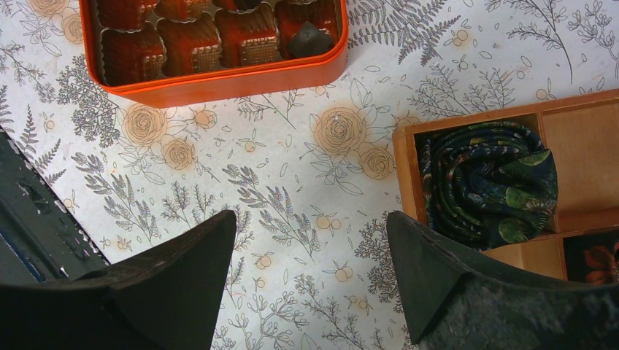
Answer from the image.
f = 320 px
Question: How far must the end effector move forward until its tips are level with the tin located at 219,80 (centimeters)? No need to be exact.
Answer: Roughly 11 cm

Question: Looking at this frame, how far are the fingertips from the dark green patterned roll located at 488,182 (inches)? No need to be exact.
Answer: Roughly 5 in

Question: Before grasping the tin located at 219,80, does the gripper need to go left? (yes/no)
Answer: Yes

